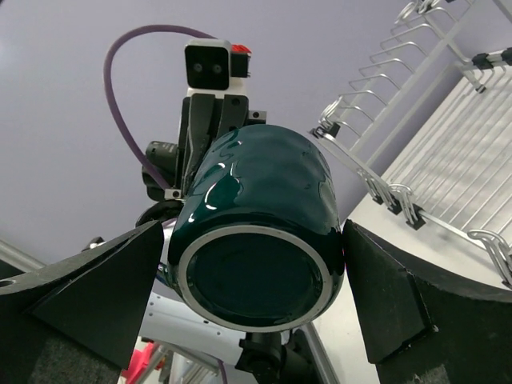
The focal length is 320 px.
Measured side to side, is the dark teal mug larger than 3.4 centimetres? yes
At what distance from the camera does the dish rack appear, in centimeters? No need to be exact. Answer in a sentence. In camera coordinates, the dish rack has a depth of 56 centimetres.
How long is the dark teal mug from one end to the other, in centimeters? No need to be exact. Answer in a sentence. End to end, the dark teal mug spans about 11 centimetres.
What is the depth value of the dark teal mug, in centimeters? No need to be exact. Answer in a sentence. Measured from the camera, the dark teal mug is 13 centimetres away.
